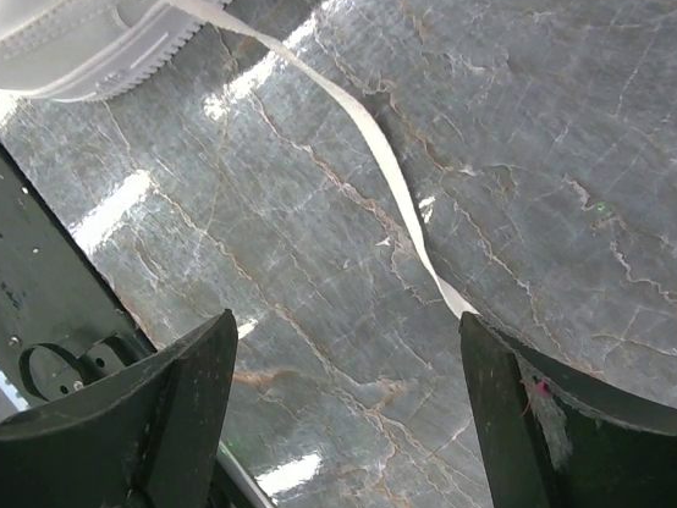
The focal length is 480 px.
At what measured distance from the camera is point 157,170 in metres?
0.24

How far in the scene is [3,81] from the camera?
17.2 cm

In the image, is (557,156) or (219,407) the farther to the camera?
(557,156)

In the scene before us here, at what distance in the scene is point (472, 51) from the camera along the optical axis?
0.585 feet

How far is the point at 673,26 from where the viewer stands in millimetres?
157

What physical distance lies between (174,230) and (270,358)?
8.2 cm

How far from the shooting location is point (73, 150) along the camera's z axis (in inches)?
9.85

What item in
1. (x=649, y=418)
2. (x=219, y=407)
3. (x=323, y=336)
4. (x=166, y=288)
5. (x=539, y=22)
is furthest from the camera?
(x=166, y=288)

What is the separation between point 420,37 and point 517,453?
0.496ft

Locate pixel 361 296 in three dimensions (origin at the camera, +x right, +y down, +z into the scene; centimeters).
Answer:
(1.1, 2.0, 22.3)

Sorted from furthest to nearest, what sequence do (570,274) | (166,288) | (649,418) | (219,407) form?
(166,288) → (570,274) → (219,407) → (649,418)

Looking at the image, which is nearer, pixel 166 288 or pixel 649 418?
pixel 649 418

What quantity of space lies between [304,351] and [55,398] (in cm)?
17.1

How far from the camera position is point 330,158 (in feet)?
0.68

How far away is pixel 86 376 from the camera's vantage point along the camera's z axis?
284 millimetres

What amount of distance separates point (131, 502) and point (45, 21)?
0.14 metres

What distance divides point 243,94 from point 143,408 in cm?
16.0

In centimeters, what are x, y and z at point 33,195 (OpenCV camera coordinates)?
(-16.9, -3.2, 26.8)

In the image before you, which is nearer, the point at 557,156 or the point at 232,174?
the point at 557,156

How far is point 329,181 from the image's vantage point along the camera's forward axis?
0.21m

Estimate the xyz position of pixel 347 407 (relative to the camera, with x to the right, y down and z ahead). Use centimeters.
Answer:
(0.5, 7.9, 24.4)

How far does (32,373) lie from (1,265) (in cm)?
6.8

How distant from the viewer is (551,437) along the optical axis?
0.265 feet
